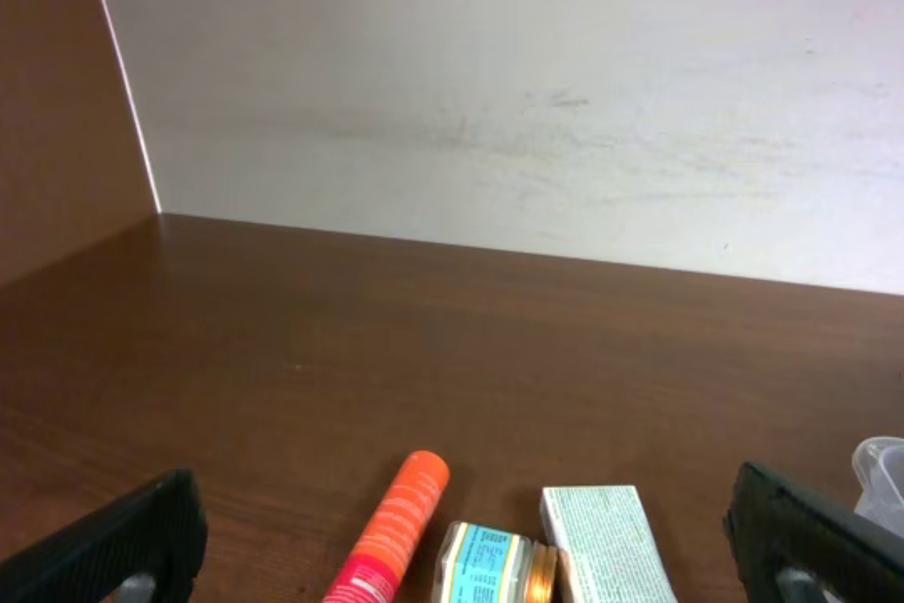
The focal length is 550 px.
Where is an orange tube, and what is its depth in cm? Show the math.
Location: (372, 575)
Opposite edges: (370, 522), (415, 549)
Size in the image = √((415 - 370)² + (549 - 522)²) = 52 px
True size ≈ 2.5 cm
Depth = focal length · true size / size in the image = 550 · 2.5 / 52 = 26.4 cm
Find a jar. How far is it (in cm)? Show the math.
Location: (494, 566)
Opposite edges: (437, 560), (553, 578)
Size in the image = √((553 - 437)² + (578 - 560)²) = 117 px
True size ≈ 5.2 cm
Depth = focal length · true size / size in the image = 550 · 5.2 / 117 = 24.4 cm
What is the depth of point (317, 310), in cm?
50.9
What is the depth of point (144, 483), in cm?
32.2
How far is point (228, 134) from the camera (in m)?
0.648
